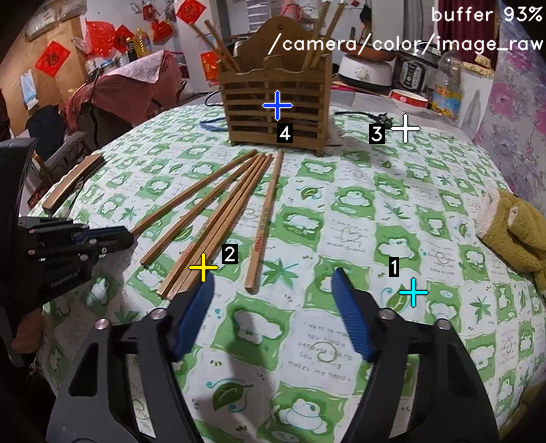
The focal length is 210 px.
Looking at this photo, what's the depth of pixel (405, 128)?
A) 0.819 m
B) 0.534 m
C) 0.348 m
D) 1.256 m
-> C) 0.348 m
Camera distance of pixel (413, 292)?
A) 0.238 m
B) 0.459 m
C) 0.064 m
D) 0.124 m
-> D) 0.124 m
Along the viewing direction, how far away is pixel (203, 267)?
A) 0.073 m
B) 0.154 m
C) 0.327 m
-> B) 0.154 m
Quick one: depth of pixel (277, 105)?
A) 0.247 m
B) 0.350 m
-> A) 0.247 m
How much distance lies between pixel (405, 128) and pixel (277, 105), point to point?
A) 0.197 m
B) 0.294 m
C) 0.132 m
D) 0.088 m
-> B) 0.294 m
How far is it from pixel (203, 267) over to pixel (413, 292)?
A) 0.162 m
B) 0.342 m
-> A) 0.162 m
